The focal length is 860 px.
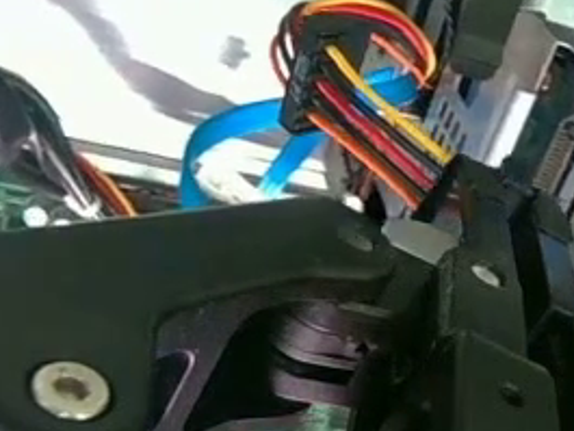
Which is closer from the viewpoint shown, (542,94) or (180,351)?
(180,351)

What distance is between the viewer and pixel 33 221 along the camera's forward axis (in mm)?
325

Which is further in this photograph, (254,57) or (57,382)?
(254,57)

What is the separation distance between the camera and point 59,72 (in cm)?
32.6

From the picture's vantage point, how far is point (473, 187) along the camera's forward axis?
0.146 m

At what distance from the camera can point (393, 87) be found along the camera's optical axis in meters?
0.225

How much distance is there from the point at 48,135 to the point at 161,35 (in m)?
0.082

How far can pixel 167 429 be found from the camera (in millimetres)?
97

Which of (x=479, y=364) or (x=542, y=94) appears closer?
(x=479, y=364)

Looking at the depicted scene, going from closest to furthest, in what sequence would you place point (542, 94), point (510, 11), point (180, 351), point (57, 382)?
point (57, 382) < point (180, 351) < point (510, 11) < point (542, 94)

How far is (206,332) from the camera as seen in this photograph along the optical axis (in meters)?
0.095

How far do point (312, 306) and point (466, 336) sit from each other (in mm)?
21

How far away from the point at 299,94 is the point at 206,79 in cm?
17.0

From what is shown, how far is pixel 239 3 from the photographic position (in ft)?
1.040

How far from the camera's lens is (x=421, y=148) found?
159mm

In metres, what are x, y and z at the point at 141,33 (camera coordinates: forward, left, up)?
(0.320, 0.049, 0.064)

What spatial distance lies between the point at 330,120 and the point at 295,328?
65mm

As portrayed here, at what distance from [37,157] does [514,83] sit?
0.135m

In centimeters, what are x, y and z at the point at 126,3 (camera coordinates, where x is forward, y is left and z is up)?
(31.4, 5.3, 7.2)

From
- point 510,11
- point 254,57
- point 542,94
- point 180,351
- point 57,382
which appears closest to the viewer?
point 57,382

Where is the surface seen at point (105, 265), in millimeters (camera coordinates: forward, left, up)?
(88, 17, -5)

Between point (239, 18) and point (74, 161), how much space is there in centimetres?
9.1

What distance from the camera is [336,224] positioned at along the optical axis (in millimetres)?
113
